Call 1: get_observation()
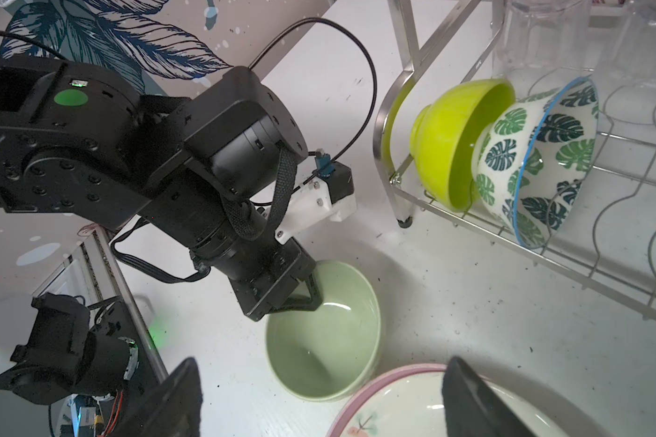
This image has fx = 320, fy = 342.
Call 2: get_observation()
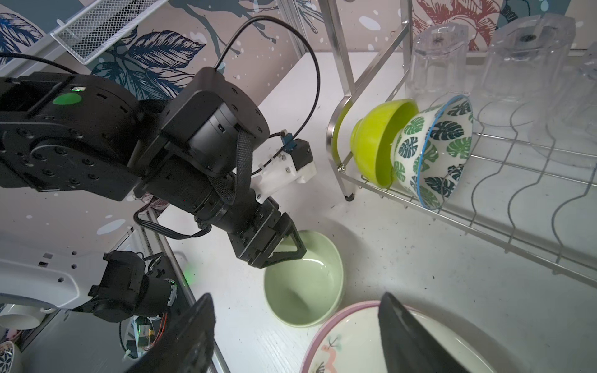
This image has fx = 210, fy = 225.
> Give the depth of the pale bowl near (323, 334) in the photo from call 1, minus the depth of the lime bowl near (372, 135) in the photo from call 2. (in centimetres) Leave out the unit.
8.0
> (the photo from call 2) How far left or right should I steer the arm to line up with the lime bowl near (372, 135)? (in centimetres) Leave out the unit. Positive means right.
9.2
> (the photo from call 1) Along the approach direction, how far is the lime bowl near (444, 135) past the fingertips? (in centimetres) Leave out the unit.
17.7
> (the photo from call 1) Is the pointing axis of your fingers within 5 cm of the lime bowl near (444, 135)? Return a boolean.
False
